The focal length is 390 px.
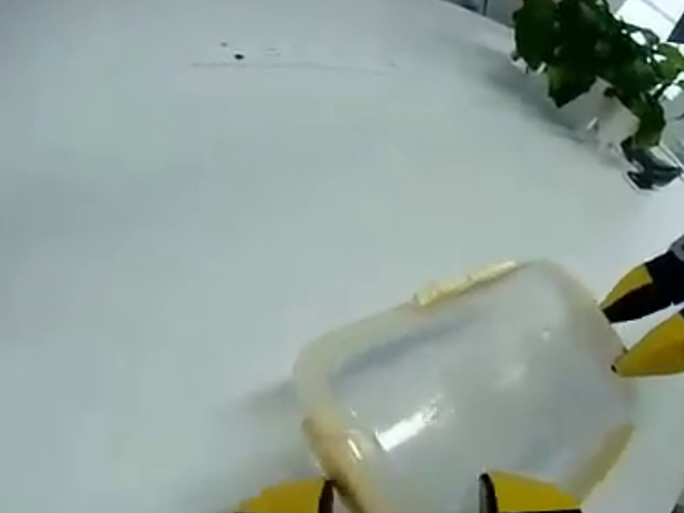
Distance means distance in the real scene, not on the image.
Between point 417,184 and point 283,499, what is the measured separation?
0.284 meters

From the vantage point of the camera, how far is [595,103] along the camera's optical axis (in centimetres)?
55.0

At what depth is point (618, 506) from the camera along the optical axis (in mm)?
185

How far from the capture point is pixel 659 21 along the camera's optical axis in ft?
10.412

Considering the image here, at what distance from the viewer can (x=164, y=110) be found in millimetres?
289

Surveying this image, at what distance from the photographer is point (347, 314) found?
228 mm

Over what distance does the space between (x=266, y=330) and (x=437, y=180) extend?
0.710 feet

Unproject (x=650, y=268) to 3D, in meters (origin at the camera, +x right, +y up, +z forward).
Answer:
(0.200, -0.003, 0.198)

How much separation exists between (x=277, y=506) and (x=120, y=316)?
5.71 inches

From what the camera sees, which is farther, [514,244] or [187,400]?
[514,244]

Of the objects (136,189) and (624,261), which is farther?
(624,261)

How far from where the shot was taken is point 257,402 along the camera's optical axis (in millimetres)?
181

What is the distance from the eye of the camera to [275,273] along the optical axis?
0.230 metres

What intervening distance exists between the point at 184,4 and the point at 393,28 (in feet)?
1.169

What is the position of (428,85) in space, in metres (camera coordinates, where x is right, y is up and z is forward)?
(0.105, 0.233, 0.479)

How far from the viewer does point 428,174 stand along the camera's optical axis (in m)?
0.344

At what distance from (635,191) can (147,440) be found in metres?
0.810

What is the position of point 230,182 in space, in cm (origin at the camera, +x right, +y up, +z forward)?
(-8.0, 5.2, 26.4)

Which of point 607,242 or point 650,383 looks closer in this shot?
point 650,383

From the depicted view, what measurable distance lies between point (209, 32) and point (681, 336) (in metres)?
0.526

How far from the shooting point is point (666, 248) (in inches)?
19.35

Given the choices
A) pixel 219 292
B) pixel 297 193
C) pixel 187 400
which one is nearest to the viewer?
pixel 187 400

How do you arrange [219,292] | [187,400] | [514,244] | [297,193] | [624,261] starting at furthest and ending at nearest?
[624,261], [514,244], [297,193], [219,292], [187,400]
